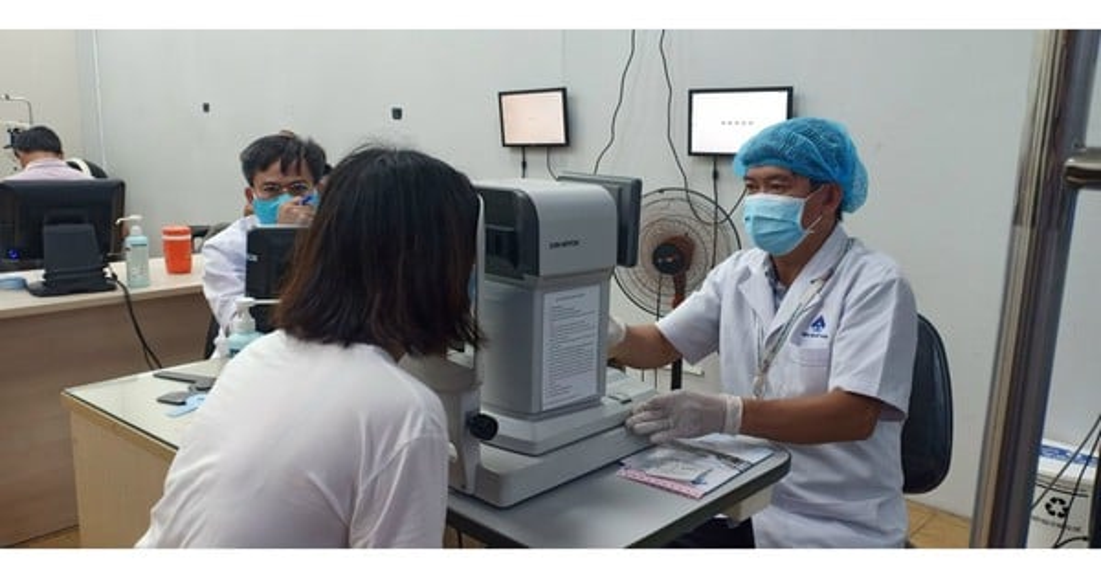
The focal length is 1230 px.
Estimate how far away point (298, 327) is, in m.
1.816
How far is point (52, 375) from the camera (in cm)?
358.2
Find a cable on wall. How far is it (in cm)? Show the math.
Pixel: (617, 105)
Endpoints: (597, 173), (633, 30)
Size in pixels = √((633 − 597)² + (173 − 30)²) = 147 px
True size ≈ 52.4 cm
Depth = focal length × true size / size in pixels = 1230 × 52.4 / 147 = 438.4 cm
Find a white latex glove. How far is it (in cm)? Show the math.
Pixel: (685, 415)
Endpoints: (626, 422), (740, 410)
Size in pixels = √((740 − 626)² + (422 − 410)²) = 115 px
True size ≈ 20.1 cm
Depth = focal length × true size / size in pixels = 1230 × 20.1 / 115 = 215.0 cm
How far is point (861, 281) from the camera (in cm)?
232.2
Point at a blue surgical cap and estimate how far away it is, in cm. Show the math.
Pixel: (810, 156)
Endpoints: (751, 138), (867, 173)
Size in pixels = √((867 − 751)² + (173 − 138)²) = 121 px
True size ≈ 23.4 cm
Depth = focal length × true size / size in pixels = 1230 × 23.4 / 121 = 237.9 cm
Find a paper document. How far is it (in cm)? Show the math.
Pixel: (694, 463)
Endpoints: (619, 474), (771, 452)
Size in pixels = √((771 − 619)² + (474 − 452)²) = 154 px
True size ≈ 26.4 cm
Depth = focal length × true size / size in pixels = 1230 × 26.4 / 154 = 210.9 cm
